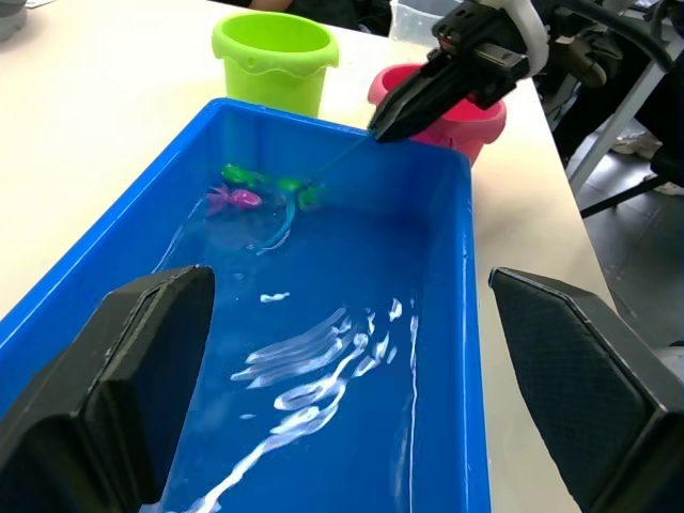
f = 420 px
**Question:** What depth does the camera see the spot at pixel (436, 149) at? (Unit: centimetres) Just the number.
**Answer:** 28.4

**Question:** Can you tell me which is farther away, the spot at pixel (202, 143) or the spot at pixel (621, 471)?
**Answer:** spot at pixel (202, 143)

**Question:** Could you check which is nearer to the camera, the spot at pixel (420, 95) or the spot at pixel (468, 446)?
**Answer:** spot at pixel (468, 446)

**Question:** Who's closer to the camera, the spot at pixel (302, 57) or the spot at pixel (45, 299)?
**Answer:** spot at pixel (45, 299)

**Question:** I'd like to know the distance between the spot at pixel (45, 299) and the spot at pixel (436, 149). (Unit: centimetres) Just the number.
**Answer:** 23.5

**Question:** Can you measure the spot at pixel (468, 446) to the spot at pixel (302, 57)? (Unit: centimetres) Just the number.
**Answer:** 27.5

